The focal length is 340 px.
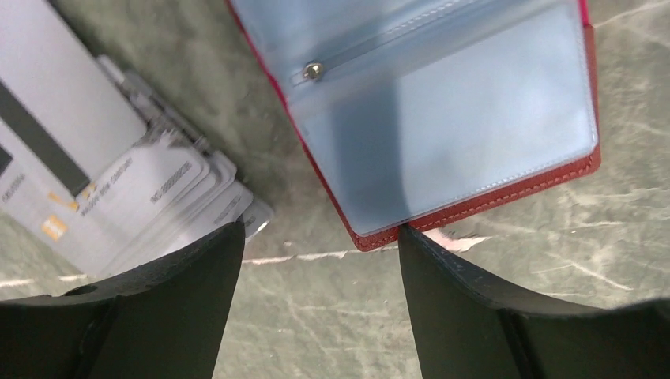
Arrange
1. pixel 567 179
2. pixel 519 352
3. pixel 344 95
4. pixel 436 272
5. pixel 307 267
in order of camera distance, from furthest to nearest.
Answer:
pixel 307 267 → pixel 567 179 → pixel 344 95 → pixel 436 272 → pixel 519 352

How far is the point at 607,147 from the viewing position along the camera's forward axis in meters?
0.134

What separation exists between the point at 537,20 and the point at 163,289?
0.423ft

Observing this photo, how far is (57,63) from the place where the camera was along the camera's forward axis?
0.120 m

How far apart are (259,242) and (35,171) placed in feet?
0.313

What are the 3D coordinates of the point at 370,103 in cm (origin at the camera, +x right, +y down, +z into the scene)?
(1.3, -3.0, 11.6)

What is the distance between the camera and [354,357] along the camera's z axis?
19.6cm

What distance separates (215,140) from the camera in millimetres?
137

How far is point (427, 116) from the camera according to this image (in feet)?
0.384

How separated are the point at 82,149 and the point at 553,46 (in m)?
0.170

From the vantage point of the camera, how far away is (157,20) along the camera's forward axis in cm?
11.7

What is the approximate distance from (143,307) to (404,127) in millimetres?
94

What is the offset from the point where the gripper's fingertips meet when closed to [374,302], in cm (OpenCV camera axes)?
(2.7, 4.0, 2.6)

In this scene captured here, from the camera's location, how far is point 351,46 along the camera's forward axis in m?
0.110

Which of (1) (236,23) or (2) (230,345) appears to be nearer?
(1) (236,23)

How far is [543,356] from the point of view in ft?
0.170

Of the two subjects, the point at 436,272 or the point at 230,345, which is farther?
the point at 230,345

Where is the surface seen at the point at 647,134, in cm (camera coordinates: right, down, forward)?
(12.2, -2.2, 13.1)

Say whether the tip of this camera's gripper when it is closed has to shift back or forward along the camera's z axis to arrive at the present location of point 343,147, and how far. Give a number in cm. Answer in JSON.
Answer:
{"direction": "back", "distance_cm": 2.6}

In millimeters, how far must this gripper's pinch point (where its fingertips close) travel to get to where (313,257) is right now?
20

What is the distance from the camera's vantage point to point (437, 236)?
0.155 metres

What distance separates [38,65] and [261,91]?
79mm

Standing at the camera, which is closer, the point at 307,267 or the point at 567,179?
the point at 567,179

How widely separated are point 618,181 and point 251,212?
15.6 cm

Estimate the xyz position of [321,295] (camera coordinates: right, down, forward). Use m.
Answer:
(-0.006, 0.053, 0.174)

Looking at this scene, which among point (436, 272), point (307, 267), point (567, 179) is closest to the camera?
point (436, 272)

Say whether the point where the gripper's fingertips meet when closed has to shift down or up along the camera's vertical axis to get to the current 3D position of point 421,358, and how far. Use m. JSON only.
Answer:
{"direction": "down", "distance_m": 0.038}
